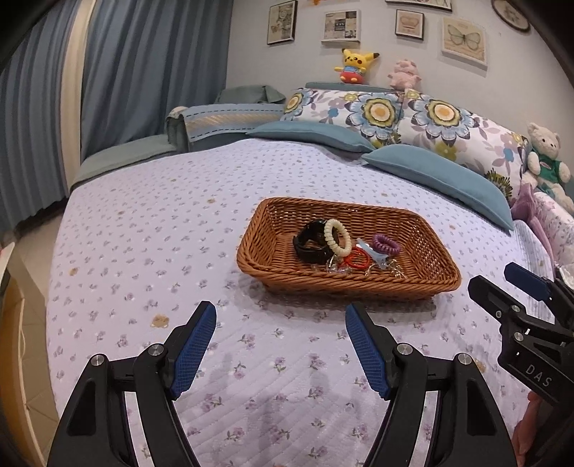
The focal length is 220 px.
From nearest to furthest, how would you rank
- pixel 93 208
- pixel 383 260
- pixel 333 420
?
pixel 333 420, pixel 383 260, pixel 93 208

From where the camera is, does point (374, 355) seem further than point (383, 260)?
No

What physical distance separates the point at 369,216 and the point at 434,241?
12.2 centimetres

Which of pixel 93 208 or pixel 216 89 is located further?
pixel 216 89

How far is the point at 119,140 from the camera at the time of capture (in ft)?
4.843

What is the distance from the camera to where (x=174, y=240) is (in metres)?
0.346

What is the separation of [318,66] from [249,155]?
107.5 centimetres

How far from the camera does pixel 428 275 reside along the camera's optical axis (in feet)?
0.901

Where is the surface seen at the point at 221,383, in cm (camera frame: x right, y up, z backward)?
(-5.5, -12.4, -16.8)

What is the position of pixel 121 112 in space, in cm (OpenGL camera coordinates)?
(-146.1, 121.0, -134.0)

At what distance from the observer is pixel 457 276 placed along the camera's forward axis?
0.215 m

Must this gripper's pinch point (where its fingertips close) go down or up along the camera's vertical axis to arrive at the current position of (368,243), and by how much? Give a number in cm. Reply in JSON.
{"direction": "up", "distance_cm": 3.9}

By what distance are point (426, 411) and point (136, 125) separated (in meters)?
2.421

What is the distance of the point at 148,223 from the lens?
0.385 meters

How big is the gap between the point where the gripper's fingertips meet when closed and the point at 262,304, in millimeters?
131

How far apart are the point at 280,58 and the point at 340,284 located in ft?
6.423

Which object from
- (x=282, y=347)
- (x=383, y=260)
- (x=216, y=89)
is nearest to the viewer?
(x=282, y=347)

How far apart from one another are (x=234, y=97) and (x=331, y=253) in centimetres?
202.5

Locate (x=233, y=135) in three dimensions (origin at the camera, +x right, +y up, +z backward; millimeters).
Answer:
(-262, 595, -1066)

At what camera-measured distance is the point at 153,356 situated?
6.6cm

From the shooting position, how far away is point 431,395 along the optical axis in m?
0.149

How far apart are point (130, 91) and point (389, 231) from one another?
7.530 ft

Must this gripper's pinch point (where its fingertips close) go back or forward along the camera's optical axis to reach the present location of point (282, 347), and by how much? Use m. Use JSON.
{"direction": "forward", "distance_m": 0.077}

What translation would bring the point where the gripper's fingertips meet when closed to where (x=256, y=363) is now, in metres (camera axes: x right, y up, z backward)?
(-0.025, -0.077, -0.059)

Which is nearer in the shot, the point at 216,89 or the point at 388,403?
the point at 388,403

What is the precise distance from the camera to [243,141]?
3.451 feet

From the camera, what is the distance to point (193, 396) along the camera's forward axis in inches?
5.96
